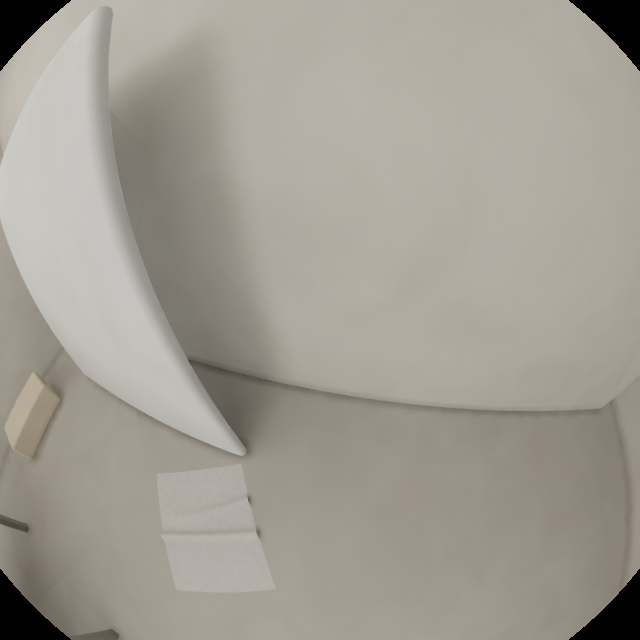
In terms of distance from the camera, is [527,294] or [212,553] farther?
[212,553]

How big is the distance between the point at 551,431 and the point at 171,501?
64.85 inches

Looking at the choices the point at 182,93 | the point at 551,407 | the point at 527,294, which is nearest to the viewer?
the point at 182,93

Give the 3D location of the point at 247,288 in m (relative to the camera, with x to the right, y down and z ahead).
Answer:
(-0.196, -0.085, 0.638)

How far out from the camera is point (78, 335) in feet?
1.813

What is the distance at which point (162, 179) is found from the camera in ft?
1.418

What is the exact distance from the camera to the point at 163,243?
0.580 meters

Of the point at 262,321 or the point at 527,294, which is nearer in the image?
the point at 527,294

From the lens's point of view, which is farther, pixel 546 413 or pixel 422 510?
pixel 546 413

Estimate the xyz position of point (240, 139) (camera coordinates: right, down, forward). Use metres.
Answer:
(-0.149, -0.339, 0.354)

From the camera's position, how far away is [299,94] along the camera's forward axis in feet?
0.921

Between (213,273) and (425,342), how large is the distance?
0.617m

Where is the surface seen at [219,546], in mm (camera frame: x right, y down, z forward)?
(-339, 764, 519)

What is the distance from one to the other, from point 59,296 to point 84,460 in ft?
2.814

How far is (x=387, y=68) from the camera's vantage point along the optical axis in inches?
8.70

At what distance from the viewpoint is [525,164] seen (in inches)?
10.08

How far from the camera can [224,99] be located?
29.4cm

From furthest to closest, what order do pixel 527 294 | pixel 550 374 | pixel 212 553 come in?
pixel 550 374 → pixel 212 553 → pixel 527 294

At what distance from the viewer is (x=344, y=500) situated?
0.657m

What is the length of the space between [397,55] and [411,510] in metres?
1.138

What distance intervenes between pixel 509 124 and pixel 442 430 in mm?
966

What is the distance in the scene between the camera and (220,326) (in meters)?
0.801

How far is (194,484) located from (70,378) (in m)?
1.203
